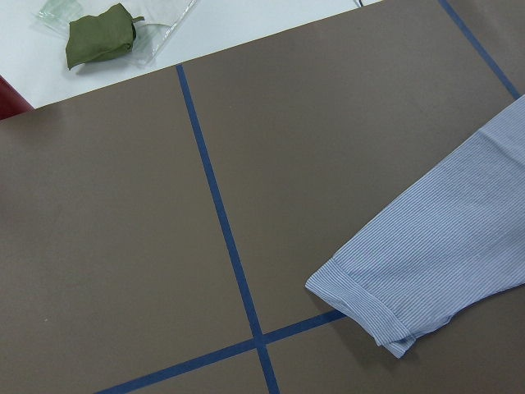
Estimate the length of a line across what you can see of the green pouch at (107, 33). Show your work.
Real size ~ 13.1 cm
Edge pixels: (65, 48), (134, 25)
Size in pixels = sqrt((134 - 65)**2 + (48 - 25)**2) = 73 px
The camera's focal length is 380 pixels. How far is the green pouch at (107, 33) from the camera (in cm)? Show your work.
Depth = focal length * real size / size in pixels = 380 * 13.1 / 73 = 68.2 cm
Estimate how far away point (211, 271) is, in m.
0.427
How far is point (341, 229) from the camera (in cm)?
43.4
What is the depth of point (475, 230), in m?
0.416
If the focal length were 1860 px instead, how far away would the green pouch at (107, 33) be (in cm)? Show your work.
Depth = focal length * real size / size in pixels = 1860 * 13.1 / 73 = 333.8 cm
